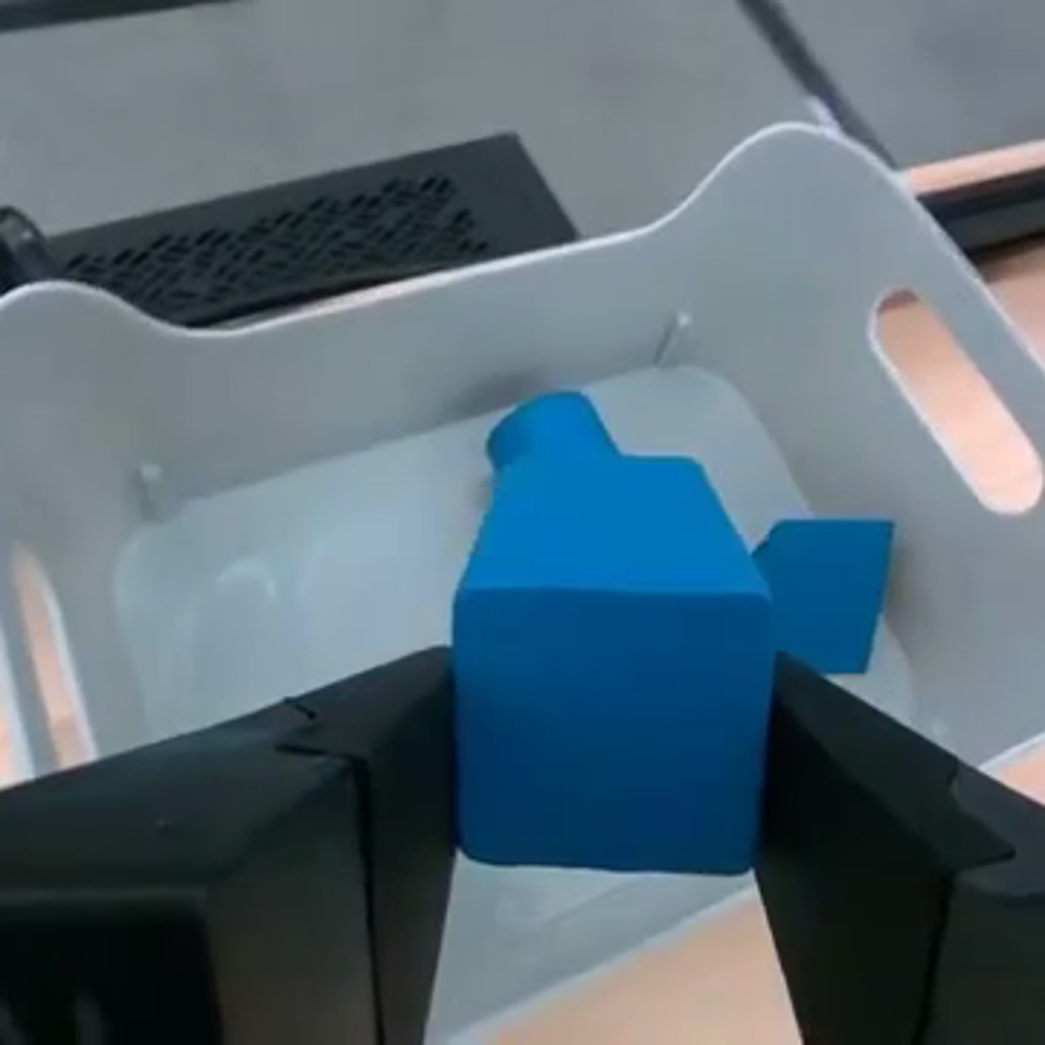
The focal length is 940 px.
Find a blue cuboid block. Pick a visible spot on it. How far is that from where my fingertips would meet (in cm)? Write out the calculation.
Where the fingertips would meet: pixel (590, 697), depth ~ 11.0 cm
Blue cuboid block: pixel (613, 599), depth ~ 8.7 cm
Ahead = object depth - fingertip depth = 8.7 - 11.0 = -2.3 cm
Right of the fingertips ~ 0.0 cm
Down from the fingertips ~ -1.3 cm
Total distance = sqrt(ahead**2 + right**2 + down**2) = sqrt((-2.3)**2 + 0.0**2 + (-1.3)**2) = 2.6 cm
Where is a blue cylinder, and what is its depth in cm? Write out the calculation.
Location: (555, 422)
Edge pixels: (489, 435), (601, 421)
Size in pixels = sqrt((601 - 489)**2 + (435 - 421)**2) = 113 px
Actual size ~ 2.9 cm
Distance from the camera = focal length * actual size / size in pixels = 940 * 2.9 / 113 = 24.1 cm
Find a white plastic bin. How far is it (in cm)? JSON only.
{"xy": [233, 474], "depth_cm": 22.8}
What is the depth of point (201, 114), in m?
1.39
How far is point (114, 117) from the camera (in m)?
1.36
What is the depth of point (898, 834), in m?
0.07
